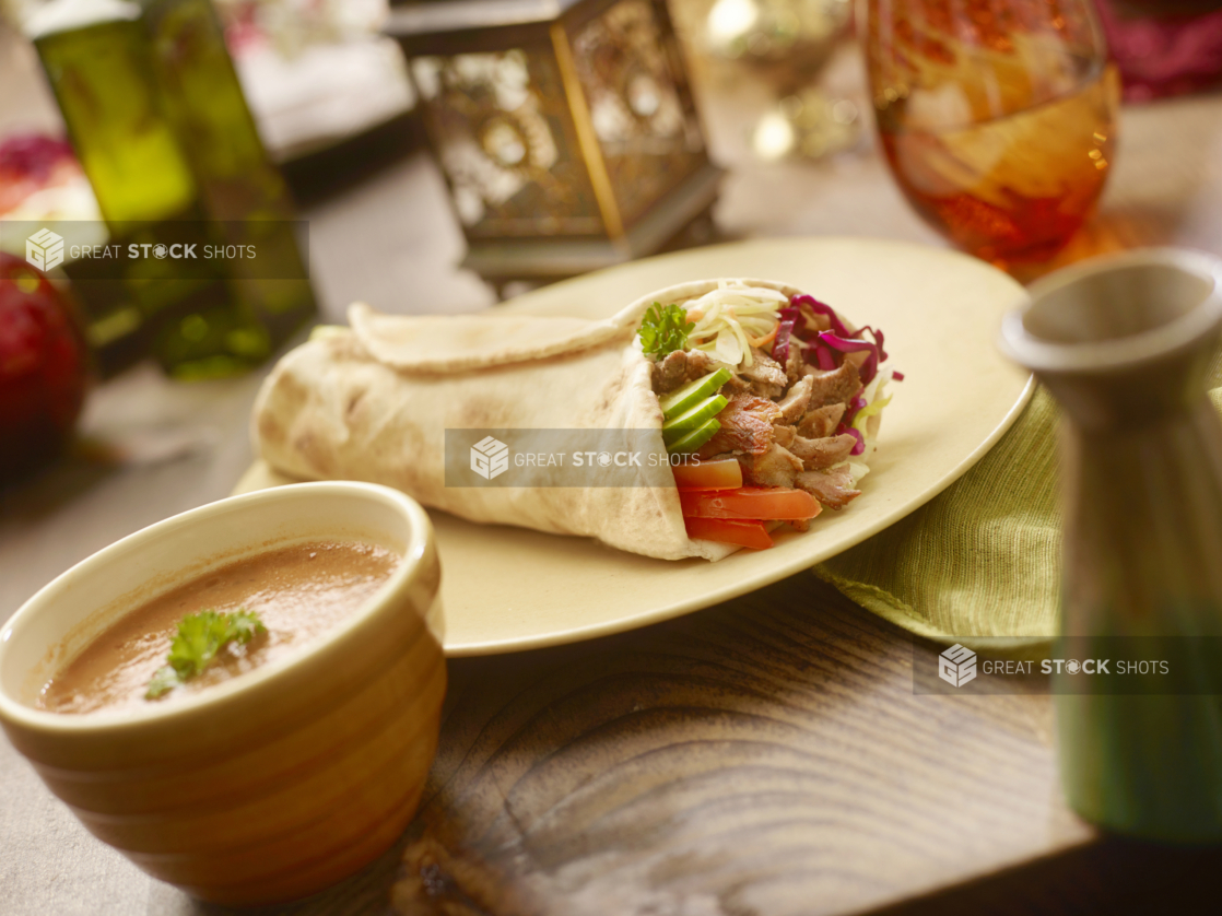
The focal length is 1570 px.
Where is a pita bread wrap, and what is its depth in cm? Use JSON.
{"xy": [480, 386], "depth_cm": 53.3}
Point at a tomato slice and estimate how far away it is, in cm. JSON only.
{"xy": [749, 503], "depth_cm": 46.7}
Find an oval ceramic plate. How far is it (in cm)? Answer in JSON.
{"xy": [899, 477], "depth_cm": 46.9}
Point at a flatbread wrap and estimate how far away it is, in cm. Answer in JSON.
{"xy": [610, 383], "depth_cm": 50.4}
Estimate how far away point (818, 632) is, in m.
0.442
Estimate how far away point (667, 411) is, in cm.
48.8
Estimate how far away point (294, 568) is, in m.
0.424
